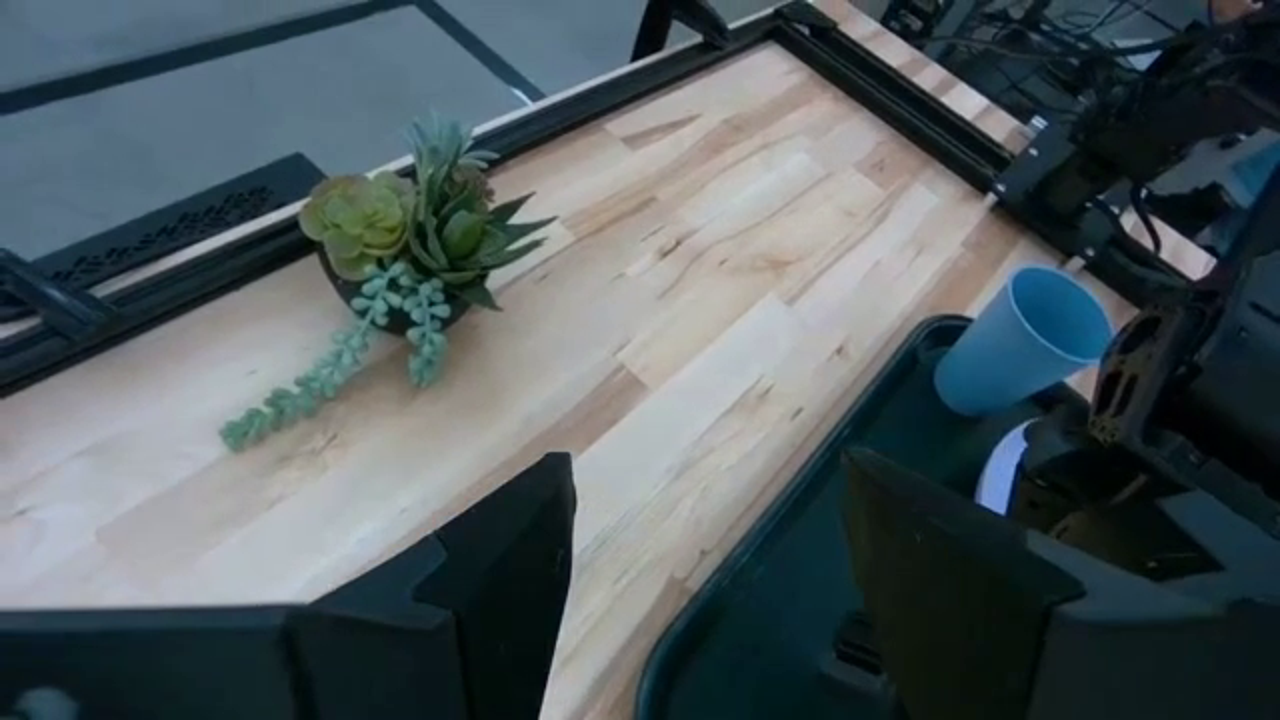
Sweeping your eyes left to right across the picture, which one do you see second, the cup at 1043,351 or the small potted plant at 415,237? the cup
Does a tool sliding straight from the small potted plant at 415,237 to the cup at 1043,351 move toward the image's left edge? no
